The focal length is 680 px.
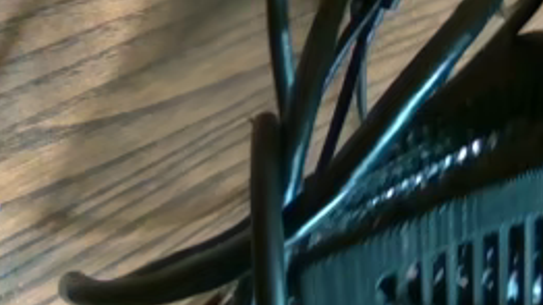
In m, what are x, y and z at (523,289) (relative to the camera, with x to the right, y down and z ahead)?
(0.047, 0.026, 0.125)

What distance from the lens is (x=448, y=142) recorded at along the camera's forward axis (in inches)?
5.29

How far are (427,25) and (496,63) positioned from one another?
16.4 cm

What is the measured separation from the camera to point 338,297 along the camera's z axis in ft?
0.410

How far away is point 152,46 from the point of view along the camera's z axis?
16.3 cm

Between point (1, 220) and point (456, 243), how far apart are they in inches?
3.63

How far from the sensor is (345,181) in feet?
0.410

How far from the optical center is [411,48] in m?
0.307

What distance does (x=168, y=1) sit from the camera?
16.3 cm

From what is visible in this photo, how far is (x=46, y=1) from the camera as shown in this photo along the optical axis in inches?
5.27

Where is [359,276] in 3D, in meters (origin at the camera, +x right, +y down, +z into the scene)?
(0.016, 0.023, 0.123)

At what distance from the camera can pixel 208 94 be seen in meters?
0.188

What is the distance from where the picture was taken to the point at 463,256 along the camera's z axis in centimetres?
12.6

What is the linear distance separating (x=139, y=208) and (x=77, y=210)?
0.87 inches

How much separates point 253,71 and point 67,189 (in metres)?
0.072

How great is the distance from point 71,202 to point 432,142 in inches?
3.24

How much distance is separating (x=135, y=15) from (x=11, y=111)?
3.7 centimetres

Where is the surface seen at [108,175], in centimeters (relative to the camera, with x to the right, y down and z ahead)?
(-3.9, 0.6, 16.5)
